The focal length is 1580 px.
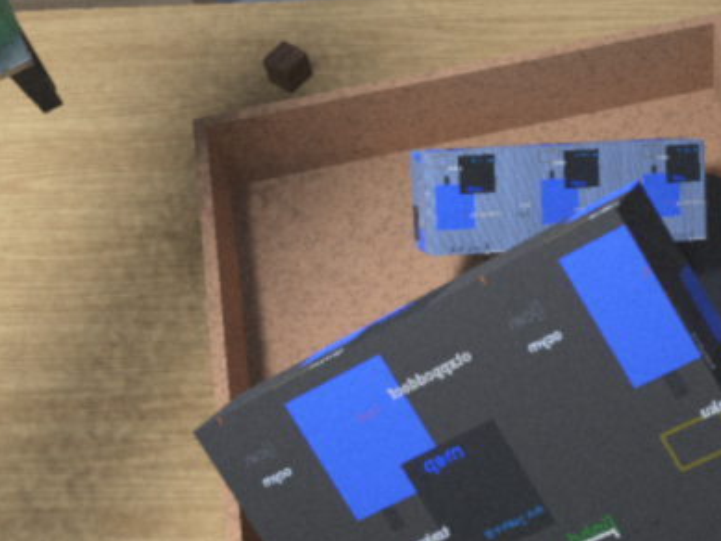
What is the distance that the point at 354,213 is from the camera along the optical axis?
119.7 cm

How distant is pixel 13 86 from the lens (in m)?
1.34

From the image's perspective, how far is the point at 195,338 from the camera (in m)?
1.16

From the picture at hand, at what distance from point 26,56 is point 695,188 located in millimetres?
439

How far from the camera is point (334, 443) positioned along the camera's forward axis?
0.89 metres

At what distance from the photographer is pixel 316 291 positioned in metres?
1.16

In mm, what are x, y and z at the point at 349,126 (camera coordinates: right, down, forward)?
(-8, -108, 1195)

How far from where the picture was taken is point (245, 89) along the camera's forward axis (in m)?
1.30

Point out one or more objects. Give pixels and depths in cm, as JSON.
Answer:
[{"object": "box", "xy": [508, 445], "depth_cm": 85.1}, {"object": "cube", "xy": [288, 67], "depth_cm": 126.6}]

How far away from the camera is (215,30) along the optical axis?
1.34 metres

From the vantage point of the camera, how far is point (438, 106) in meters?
1.19

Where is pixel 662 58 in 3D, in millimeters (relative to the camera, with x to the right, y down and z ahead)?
(226, -160, 1173)
